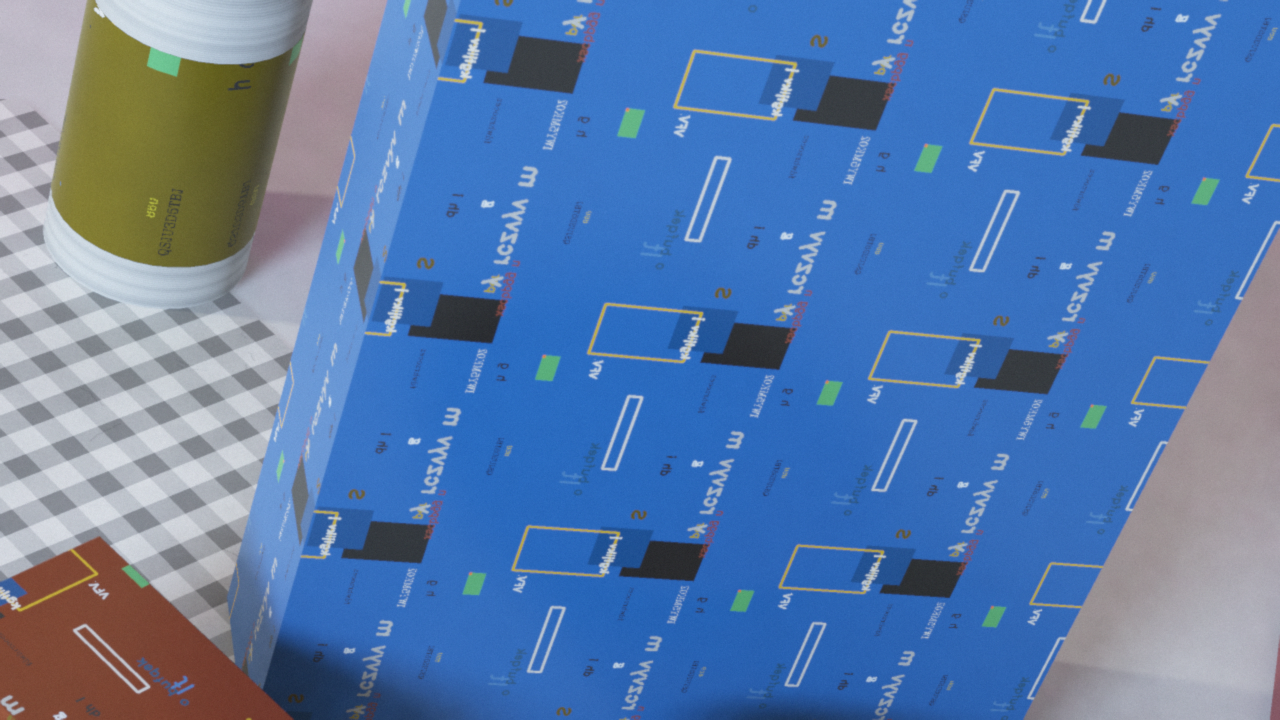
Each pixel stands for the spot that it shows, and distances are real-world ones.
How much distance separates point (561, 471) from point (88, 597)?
10.9 centimetres

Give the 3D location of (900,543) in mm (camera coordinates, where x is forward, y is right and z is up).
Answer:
(691, 62, -44)

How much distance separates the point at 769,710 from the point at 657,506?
0.082 meters

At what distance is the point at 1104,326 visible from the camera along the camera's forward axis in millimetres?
656

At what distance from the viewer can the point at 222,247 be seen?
0.808 meters

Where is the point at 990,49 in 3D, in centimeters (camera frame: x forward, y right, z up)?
(59.8, 7.2, 6.4)

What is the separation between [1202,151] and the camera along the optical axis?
0.627 meters

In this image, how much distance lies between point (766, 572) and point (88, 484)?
0.184m

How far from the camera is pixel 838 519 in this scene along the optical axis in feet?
2.235

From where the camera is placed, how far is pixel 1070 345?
658 millimetres

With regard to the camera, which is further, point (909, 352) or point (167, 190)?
point (167, 190)

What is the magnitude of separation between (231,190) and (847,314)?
22.4cm

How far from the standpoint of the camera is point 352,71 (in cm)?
92.9

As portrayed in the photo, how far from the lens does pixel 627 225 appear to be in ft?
2.001

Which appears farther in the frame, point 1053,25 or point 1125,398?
point 1125,398

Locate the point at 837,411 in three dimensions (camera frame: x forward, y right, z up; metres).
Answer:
(0.658, 0.045, -0.012)

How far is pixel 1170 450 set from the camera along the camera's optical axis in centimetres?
89.6

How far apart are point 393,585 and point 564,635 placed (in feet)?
0.153

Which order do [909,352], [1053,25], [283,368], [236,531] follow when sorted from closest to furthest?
[1053,25]
[909,352]
[236,531]
[283,368]

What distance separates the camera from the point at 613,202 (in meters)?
0.605

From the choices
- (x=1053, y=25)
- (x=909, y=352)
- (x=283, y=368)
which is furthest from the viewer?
(x=283, y=368)

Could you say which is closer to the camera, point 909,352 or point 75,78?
point 909,352

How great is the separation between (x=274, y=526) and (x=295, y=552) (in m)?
0.026
